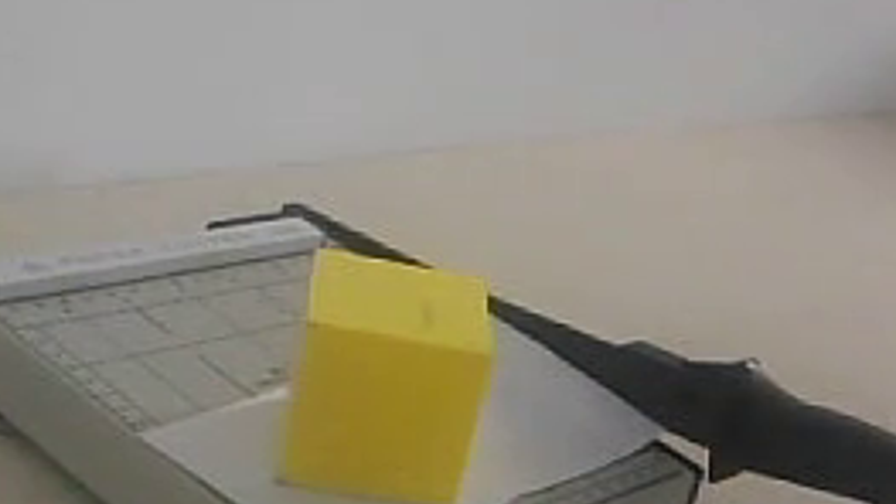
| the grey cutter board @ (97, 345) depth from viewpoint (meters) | 0.59 |
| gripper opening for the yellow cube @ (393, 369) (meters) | 0.06 |
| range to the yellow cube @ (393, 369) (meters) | 0.52 |
